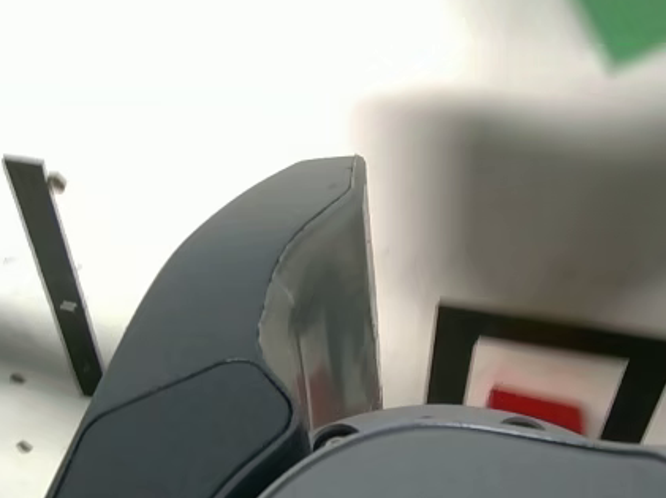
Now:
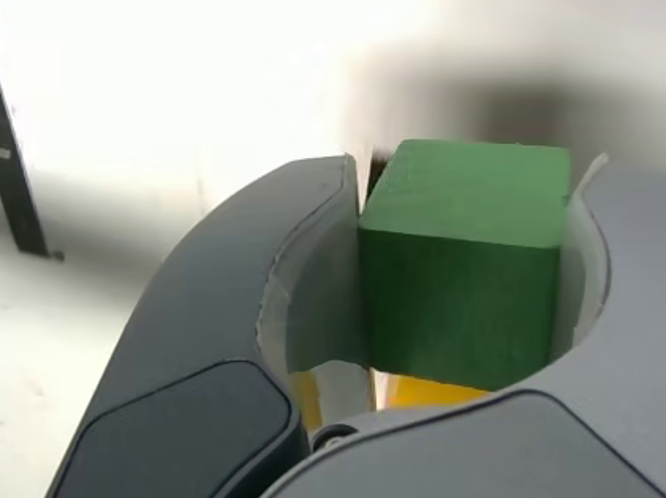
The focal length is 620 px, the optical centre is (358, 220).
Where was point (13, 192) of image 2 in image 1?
[77, 340]
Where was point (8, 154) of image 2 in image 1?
[73, 306]
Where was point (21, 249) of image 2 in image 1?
[84, 393]
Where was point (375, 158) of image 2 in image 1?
[439, 302]
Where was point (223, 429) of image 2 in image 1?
on the gripper
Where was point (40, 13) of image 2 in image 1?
[106, 181]
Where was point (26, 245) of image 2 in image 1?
[89, 389]
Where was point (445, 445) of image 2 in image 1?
on the gripper
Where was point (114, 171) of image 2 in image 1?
hidden
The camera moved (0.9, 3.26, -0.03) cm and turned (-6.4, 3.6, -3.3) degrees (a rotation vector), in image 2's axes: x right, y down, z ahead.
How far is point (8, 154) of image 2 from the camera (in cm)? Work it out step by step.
In image 1: (73, 306)
Lens distortion: small
With the camera's turn undone = (73, 306) rotated by (6.4, -3.6, 3.3) degrees = (24, 220)
Parallax in y = 220 - 154 = 66 px
Pixels from centre = 220 - 220 = 0 px
Depth = (focal length * move down - pixels from centre * move ahead) / parallax = (620 * 3.26 - 0 * (-0.03)) / 66 = (2021.2 - 0) / 66 = 2021.2 / 66 = 30.6 cm
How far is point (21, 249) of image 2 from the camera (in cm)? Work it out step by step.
In image 1: (84, 393)
Lens distortion: small
With the camera's turn undone = (84, 393) rotated by (6.4, -3.6, 3.3) degrees = (35, 307)
Parallax in y = 307 - 249 = 58 px
Pixels from centre = 307 - 220 = 87 px
Depth = (focal length * move down - pixels from centre * move ahead) / parallax = (620 * 3.26 - 87 * (-0.03)) / 58 = (2021.2 - (-2.61)) / 58 = 2023.81 / 58 = 34.9 cm
